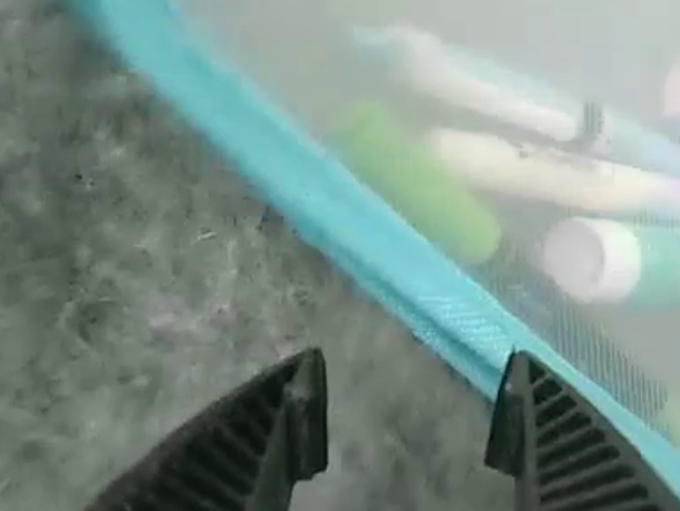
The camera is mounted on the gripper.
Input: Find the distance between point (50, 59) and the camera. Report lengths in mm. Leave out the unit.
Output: 197
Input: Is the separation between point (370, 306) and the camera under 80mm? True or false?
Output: False
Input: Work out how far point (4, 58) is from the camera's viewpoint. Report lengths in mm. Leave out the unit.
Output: 194
